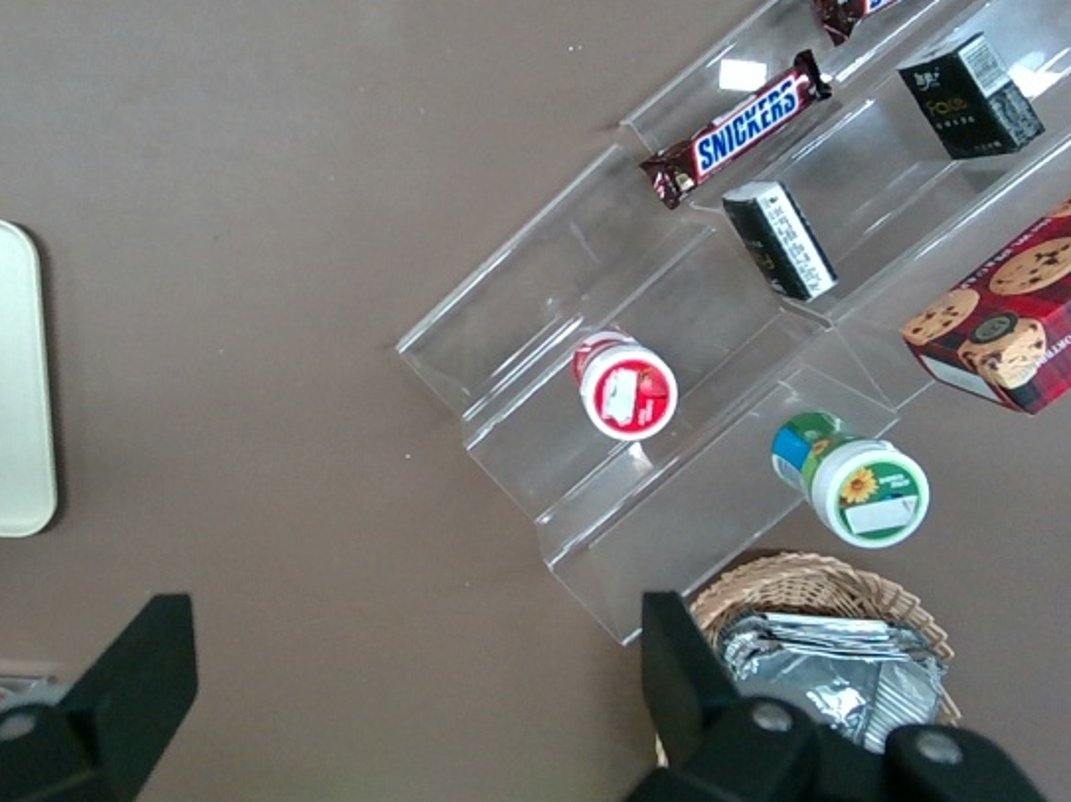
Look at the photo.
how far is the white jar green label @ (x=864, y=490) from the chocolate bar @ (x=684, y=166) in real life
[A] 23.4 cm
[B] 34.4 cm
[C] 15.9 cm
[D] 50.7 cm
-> A
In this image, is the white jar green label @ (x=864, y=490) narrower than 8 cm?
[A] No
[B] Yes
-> B
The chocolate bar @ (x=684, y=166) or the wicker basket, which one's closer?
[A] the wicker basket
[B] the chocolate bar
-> B
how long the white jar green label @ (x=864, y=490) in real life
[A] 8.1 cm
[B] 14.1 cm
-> A
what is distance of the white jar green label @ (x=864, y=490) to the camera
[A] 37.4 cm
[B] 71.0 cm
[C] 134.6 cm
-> A
